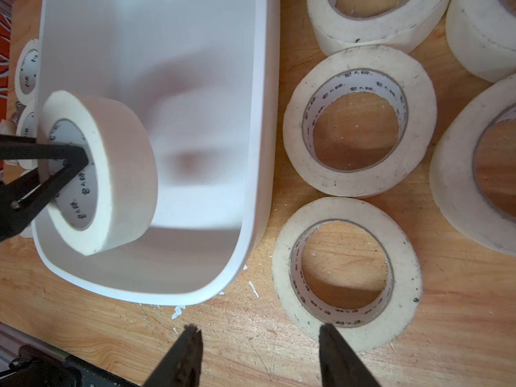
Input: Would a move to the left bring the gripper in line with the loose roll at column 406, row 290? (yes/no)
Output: No.
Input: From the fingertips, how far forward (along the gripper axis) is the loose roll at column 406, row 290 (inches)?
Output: Estimated 2.6 in.
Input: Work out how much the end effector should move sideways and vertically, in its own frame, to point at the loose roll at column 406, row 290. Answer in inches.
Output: Move the gripper 4.2 in to the right and 1.6 in down.
